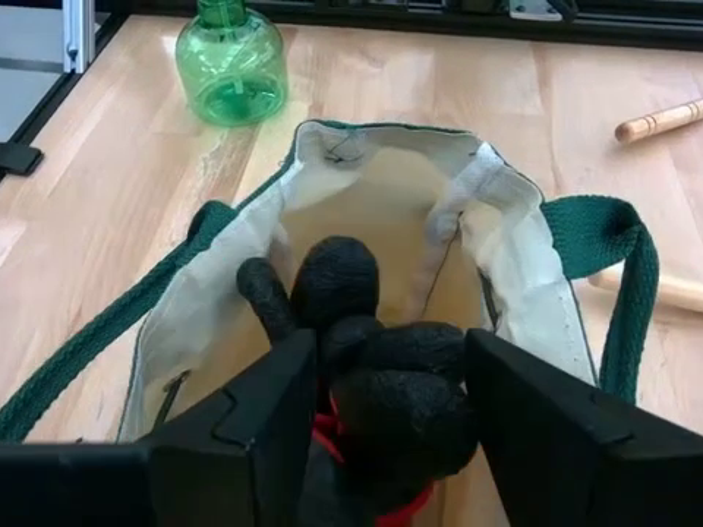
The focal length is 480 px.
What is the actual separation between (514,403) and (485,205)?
4.03 inches

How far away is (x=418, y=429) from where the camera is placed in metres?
0.094

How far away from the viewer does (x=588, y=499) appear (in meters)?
0.061

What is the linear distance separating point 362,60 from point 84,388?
14.29 inches

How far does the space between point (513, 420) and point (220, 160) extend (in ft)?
1.105

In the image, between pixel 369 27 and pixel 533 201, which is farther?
pixel 369 27

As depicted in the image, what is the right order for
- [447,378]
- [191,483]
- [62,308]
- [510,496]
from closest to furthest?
1. [191,483]
2. [510,496]
3. [447,378]
4. [62,308]

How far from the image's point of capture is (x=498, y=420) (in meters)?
0.087

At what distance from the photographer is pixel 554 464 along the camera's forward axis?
0.069 metres

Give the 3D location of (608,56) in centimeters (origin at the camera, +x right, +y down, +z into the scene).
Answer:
(24.5, -19.8, 45.3)

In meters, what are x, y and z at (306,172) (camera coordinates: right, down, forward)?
(-0.016, -0.033, 0.169)

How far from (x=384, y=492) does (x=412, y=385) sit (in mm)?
29

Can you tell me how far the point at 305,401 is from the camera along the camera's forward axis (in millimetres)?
88

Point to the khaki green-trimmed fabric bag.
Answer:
[355,233]

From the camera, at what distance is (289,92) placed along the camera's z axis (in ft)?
1.388

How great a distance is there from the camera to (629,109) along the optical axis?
0.409 metres

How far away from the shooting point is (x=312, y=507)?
0.334 feet

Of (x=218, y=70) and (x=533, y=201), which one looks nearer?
(x=533, y=201)
